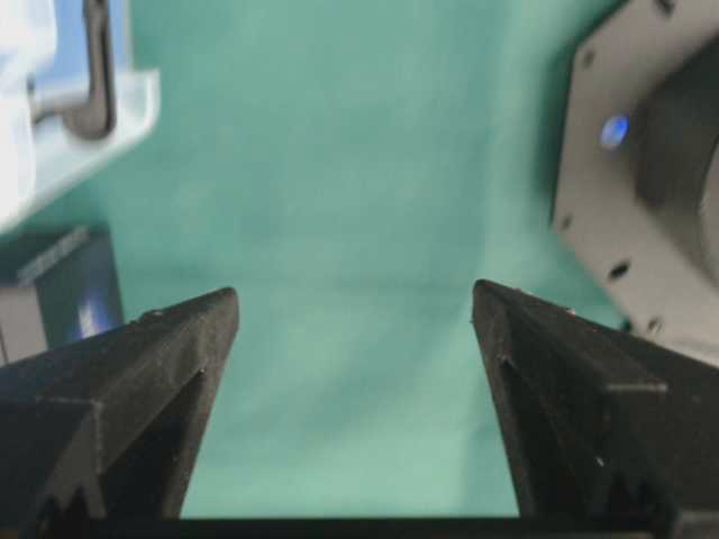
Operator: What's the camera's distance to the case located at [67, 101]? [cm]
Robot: 27.5
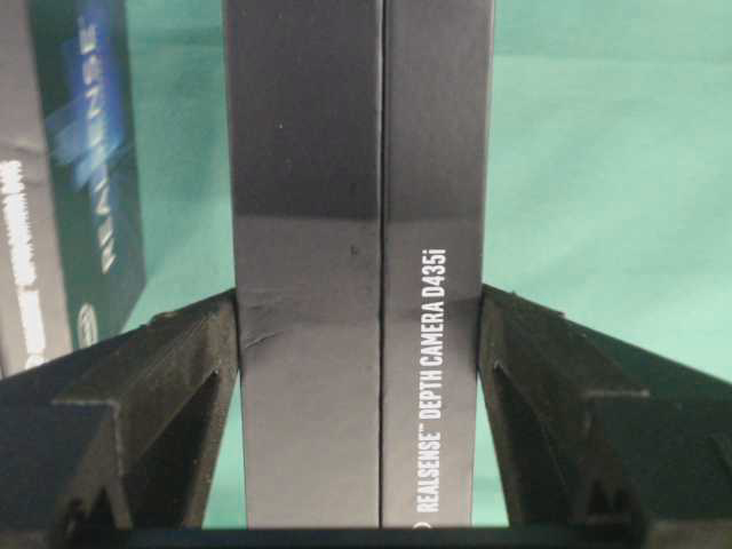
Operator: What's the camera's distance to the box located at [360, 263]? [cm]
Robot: 14.5
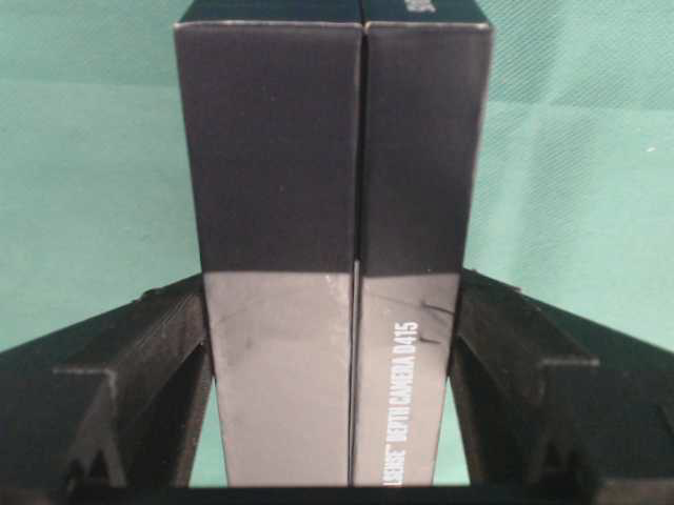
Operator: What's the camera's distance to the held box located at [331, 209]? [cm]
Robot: 12.8
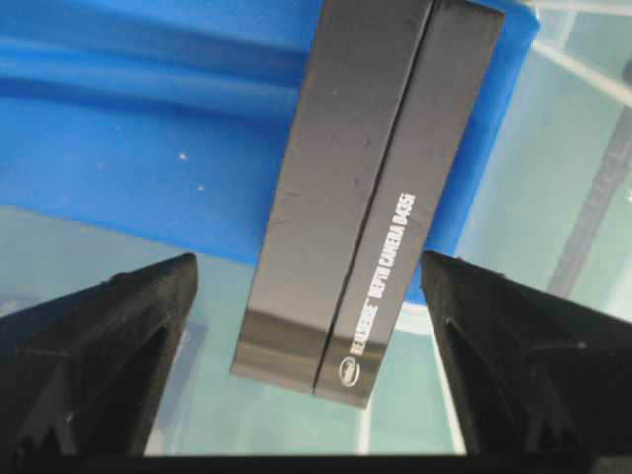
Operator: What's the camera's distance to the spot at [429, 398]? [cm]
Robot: 37.4
